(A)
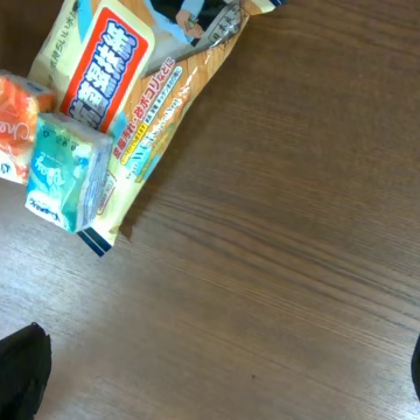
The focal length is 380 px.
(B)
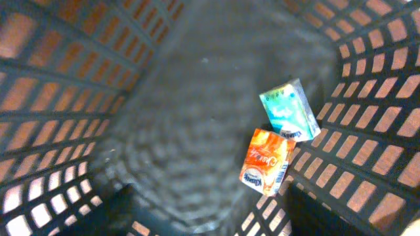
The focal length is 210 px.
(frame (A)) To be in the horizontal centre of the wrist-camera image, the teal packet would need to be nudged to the right.
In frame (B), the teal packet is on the right.
